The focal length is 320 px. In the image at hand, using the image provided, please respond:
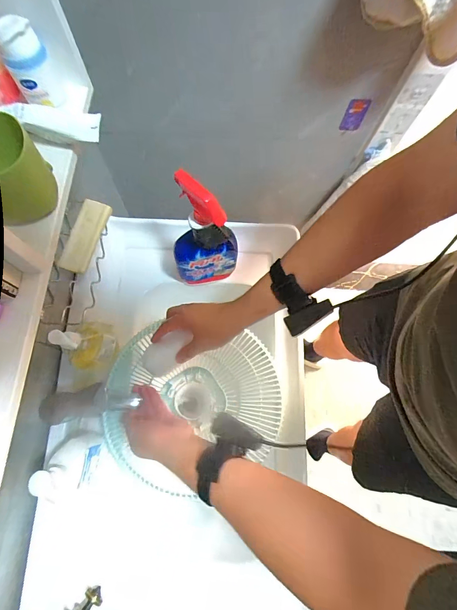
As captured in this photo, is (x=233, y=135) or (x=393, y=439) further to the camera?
(x=233, y=135)

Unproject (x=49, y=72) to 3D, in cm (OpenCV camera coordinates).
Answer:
(-20.4, -26.4, 35.6)

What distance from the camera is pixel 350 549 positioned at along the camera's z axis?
0.932 ft

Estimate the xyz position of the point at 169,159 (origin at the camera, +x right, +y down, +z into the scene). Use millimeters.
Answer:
(-149, -367, 794)

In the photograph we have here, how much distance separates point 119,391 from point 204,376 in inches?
6.11

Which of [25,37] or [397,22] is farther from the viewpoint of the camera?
[397,22]

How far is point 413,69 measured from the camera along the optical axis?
1.737 ft

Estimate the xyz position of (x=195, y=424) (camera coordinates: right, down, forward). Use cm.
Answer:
(-6.2, 22.2, 58.2)

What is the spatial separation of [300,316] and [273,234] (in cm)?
33.9

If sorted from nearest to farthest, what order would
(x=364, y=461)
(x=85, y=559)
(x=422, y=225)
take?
(x=422, y=225) → (x=85, y=559) → (x=364, y=461)

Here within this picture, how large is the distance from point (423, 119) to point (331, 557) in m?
0.73

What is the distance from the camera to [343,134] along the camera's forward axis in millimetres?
673

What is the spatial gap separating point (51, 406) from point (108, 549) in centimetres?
33.6

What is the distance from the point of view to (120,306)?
68.0 centimetres

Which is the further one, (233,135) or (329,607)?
(233,135)

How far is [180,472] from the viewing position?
422 millimetres

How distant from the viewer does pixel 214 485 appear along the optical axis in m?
0.40

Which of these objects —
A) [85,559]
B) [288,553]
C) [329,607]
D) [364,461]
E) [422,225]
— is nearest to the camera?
[329,607]

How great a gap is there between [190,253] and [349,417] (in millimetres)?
926

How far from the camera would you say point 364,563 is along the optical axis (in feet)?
0.89

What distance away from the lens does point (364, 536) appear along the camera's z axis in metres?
0.29

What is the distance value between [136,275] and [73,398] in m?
0.31

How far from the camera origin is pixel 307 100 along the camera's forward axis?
60.8cm
